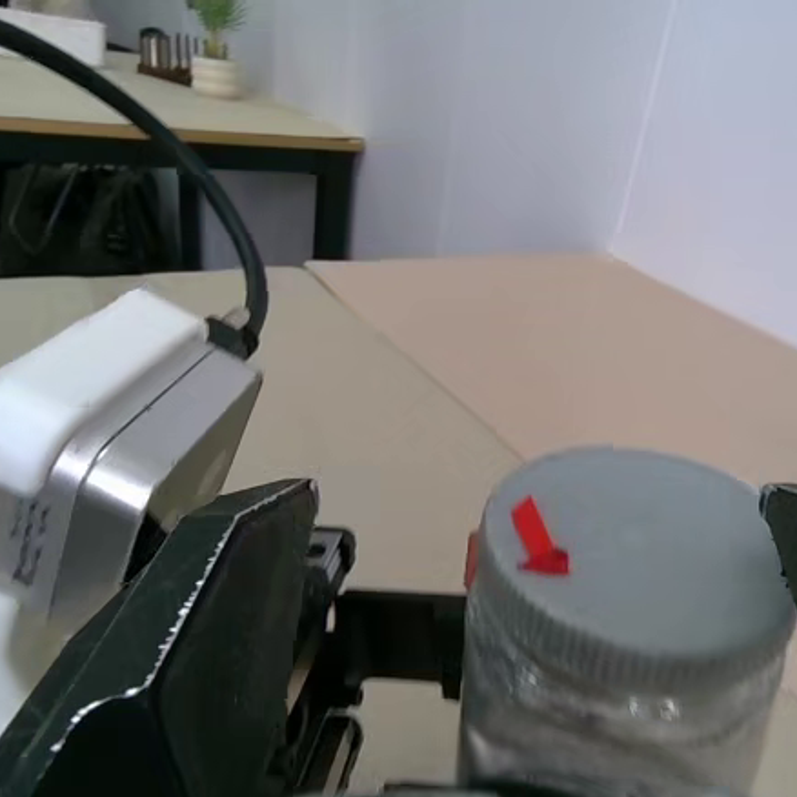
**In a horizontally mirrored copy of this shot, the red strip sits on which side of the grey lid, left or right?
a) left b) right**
b)

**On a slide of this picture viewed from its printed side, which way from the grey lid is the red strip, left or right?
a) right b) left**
b)

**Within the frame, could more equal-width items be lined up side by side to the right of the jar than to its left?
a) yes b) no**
b)

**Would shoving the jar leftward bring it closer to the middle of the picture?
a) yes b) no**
a)

